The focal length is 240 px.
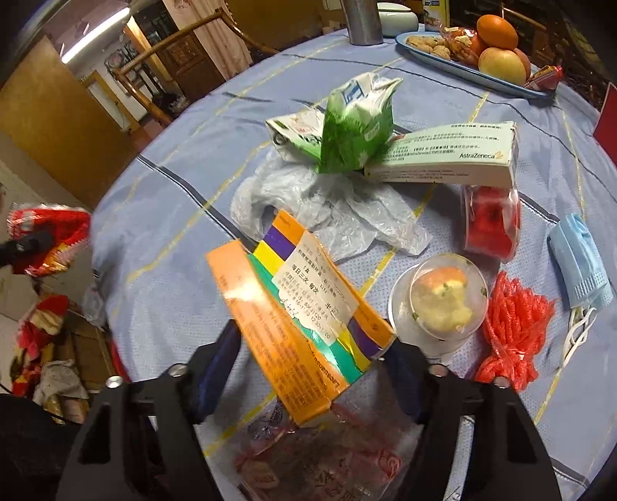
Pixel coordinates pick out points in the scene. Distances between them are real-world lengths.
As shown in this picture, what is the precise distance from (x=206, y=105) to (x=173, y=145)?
98 mm

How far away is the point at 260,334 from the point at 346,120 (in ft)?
0.37

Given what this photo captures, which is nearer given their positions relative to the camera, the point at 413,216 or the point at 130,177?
the point at 413,216

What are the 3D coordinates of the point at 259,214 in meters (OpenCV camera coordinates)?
(-0.036, -0.035, 0.165)

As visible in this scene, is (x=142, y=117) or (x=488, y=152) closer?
(x=488, y=152)

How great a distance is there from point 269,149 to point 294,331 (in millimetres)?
173

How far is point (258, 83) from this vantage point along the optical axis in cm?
29.5

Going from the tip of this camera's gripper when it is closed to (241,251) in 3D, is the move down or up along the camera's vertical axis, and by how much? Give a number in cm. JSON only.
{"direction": "up", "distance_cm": 4.3}

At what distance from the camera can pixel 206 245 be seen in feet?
0.58

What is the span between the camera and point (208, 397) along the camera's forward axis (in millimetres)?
71

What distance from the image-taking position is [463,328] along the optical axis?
0.09m

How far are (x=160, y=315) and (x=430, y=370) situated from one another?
186mm

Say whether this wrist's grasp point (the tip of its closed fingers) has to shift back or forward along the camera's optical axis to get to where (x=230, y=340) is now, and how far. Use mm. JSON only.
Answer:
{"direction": "back", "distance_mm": 29}

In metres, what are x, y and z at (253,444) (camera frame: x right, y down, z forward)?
(-0.034, 0.108, 0.108)

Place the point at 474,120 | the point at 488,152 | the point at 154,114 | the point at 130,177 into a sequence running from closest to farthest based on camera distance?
the point at 488,152 → the point at 474,120 → the point at 130,177 → the point at 154,114

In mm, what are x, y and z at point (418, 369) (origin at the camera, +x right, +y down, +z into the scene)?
(41, 41, 77)

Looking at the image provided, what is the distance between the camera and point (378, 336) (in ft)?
0.31

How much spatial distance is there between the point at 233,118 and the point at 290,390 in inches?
12.11

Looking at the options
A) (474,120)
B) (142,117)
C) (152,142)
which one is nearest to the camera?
(474,120)

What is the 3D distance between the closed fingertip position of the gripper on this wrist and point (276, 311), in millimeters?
25

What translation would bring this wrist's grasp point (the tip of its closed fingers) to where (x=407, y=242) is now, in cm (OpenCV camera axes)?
(6.0, -4.9, 1.1)

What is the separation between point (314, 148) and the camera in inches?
5.56

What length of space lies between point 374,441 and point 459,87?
38.1cm

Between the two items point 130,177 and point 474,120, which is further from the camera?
point 130,177

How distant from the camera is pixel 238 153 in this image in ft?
0.71

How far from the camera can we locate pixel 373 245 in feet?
0.48

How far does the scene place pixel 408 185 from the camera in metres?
0.16
